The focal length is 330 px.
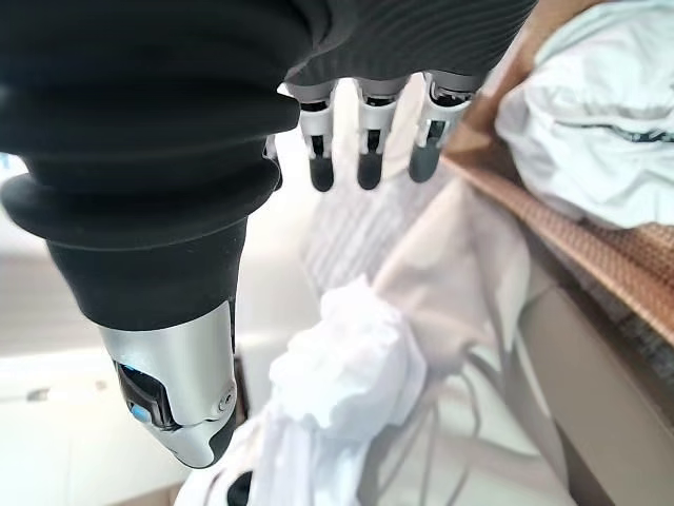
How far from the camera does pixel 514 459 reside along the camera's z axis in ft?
1.022

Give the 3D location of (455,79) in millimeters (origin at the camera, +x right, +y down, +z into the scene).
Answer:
(45, -64, 113)

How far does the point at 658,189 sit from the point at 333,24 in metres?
0.429

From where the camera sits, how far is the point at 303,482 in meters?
0.348

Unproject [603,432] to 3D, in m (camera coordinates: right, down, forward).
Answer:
(0.263, 0.154, 0.311)

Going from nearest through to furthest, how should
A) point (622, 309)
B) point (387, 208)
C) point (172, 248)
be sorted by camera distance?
1. point (172, 248)
2. point (622, 309)
3. point (387, 208)

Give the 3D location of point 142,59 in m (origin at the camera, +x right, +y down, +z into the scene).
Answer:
(-0.023, -0.027, 0.043)

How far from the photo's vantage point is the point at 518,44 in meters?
0.423

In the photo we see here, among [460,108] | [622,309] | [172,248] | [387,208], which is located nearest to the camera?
[172,248]

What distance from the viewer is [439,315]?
378 millimetres

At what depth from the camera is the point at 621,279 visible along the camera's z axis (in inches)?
12.73

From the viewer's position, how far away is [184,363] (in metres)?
0.065

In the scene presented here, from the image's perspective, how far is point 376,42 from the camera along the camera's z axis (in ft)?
0.288

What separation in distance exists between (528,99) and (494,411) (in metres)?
0.363

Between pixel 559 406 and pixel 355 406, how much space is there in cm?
20.7

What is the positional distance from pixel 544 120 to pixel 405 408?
0.365 metres

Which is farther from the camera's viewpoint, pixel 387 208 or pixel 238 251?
pixel 387 208

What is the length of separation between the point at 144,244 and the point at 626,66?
0.476 meters

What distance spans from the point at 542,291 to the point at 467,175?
0.181 metres

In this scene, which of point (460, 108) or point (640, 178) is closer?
point (460, 108)

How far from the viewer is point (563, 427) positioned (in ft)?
1.085

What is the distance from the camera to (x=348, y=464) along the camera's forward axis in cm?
33.4

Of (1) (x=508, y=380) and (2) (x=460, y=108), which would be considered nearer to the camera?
(2) (x=460, y=108)
